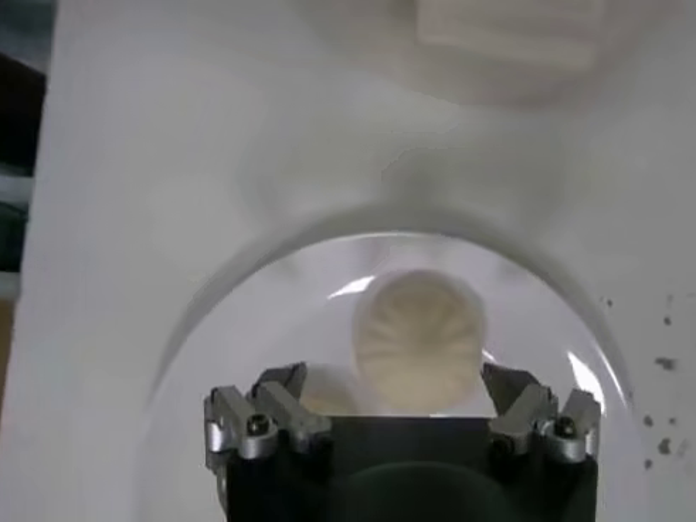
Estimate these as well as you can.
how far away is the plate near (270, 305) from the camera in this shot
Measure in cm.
29.7 centimeters
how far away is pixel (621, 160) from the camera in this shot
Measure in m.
0.321 meters
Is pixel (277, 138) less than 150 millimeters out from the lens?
no
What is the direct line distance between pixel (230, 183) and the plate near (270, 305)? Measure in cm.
9.1 centimeters
